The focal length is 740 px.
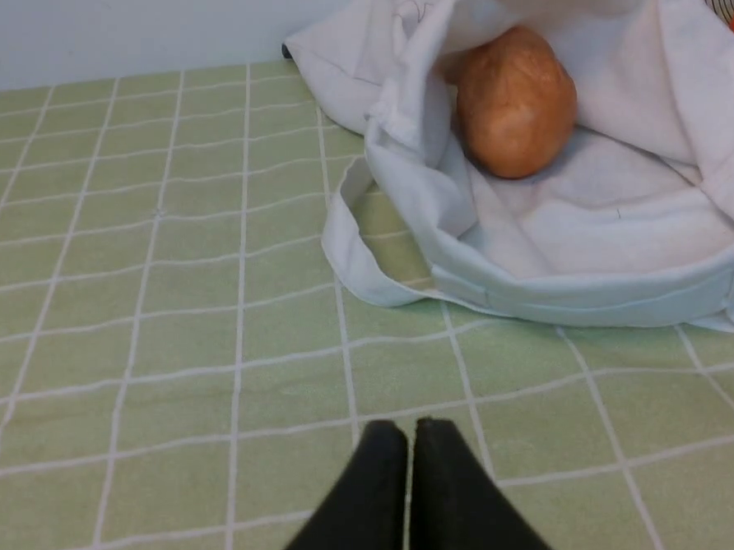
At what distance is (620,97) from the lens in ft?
1.293

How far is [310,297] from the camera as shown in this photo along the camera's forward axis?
13.70 inches

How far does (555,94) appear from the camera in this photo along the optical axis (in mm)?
378

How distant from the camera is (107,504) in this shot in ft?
0.897

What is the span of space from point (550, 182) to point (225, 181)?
18.1cm

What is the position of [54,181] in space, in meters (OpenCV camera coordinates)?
(-0.182, -0.055, 0.444)

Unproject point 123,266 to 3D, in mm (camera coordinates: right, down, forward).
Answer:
(-122, -4, 378)

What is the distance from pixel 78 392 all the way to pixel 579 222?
242mm

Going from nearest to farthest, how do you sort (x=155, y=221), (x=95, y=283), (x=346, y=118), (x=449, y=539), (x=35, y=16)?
(x=449, y=539), (x=95, y=283), (x=155, y=221), (x=346, y=118), (x=35, y=16)

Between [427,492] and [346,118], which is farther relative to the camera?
[346,118]

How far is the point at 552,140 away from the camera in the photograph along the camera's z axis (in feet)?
1.258

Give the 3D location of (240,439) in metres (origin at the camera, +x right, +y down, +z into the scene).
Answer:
(-0.049, 0.064, 0.290)

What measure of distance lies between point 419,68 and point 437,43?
0.053 feet

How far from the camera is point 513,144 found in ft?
1.238

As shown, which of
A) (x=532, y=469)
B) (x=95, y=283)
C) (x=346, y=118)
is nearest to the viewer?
(x=532, y=469)

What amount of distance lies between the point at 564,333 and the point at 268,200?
180 mm

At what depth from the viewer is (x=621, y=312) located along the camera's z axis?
29.3 cm

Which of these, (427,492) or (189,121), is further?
(189,121)

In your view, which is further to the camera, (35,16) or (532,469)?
(35,16)

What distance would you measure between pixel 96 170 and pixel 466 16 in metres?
0.238

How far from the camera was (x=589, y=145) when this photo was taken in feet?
1.344

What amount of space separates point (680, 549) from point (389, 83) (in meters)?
0.211

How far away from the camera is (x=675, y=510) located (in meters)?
0.248
